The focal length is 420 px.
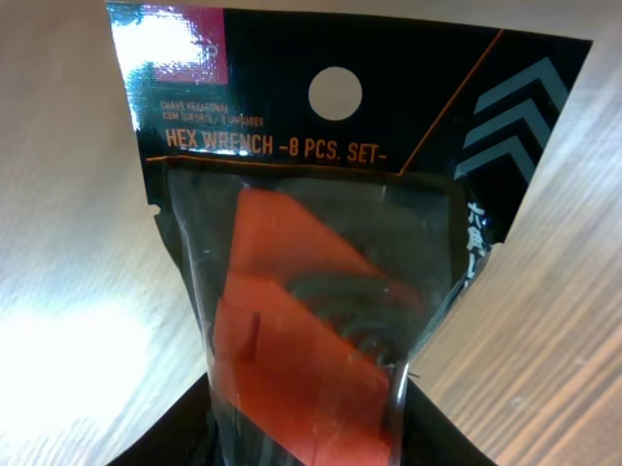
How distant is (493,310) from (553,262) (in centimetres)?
3.9

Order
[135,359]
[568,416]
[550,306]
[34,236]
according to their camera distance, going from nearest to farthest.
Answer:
[34,236] < [135,359] < [550,306] < [568,416]

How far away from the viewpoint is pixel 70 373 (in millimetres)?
195

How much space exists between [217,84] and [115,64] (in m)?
0.101

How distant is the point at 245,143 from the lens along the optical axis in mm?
78

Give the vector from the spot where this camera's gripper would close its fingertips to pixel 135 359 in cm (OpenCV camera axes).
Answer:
(-8.2, 2.5, 10.3)

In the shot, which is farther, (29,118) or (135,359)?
(135,359)

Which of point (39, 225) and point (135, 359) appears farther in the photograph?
point (135, 359)

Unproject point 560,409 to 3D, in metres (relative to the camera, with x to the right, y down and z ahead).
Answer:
(0.155, 0.110, 0.261)

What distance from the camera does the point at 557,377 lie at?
249 mm

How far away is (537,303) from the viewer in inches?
8.84

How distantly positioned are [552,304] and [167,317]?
199 millimetres

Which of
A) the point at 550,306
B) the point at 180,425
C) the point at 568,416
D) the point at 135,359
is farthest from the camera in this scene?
the point at 568,416

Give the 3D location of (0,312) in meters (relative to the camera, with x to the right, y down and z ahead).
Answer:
(-0.134, 0.034, 0.178)

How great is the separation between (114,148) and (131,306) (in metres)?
0.071

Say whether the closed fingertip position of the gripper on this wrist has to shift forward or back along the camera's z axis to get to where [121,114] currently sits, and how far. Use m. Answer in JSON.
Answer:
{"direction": "forward", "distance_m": 0.062}

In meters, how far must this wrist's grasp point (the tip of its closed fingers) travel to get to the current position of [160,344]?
0.125

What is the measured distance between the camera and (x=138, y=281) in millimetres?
183

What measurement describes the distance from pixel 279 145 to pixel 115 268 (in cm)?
13.1

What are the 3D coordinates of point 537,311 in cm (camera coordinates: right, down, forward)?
(12.2, 4.2, 22.7)

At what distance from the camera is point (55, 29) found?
0.143m

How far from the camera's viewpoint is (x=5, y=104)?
149 mm

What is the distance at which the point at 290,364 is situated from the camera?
72 mm

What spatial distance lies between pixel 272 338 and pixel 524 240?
17.5 centimetres

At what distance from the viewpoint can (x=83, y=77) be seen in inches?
5.91

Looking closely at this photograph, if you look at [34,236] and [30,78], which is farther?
[34,236]

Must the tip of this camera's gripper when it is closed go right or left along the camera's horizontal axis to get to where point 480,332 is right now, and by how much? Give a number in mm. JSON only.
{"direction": "right", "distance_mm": 92}
